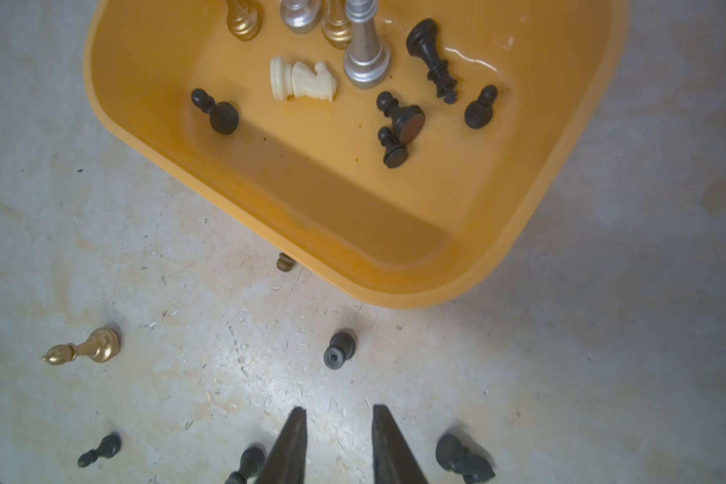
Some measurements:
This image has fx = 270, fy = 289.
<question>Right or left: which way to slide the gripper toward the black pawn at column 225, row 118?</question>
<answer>Left</answer>
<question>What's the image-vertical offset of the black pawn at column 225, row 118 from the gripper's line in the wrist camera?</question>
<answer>Up: 8.1 centimetres</answer>
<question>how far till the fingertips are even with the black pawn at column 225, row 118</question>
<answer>14.7 centimetres</answer>
